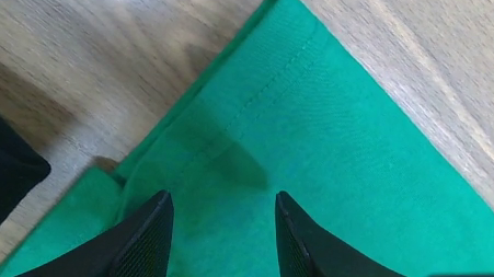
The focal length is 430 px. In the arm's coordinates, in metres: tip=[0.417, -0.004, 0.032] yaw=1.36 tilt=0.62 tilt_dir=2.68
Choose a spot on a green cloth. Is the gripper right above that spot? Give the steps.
Green cloth: pixel (286, 115)
Spot straight below the gripper: (216, 188)
Error right in the image ≈ 0.027 m
Error up in the image ≈ 0.027 m
Image right, in the arm's axes = (cos(yaw), sin(yaw)) = (cos(1.36), sin(1.36)) = (0.209, 0.978)
Image up, in the arm's axes = (-sin(yaw), cos(yaw)) = (-0.978, 0.209)
Move = error right * image right + error up * image up = 0.027 * (0.209, 0.978) + 0.027 * (-0.978, 0.209) = (-0.021, 0.032) m
Target = tip + move = (0.417, -0.004) + (-0.021, 0.032) = (0.396, 0.028) m
Length of the move = sqrt((-0.021)^2 + 0.032^2) = 0.038 m
Lined up (within 0.02 m)? 0.038 >= 0.02, so no
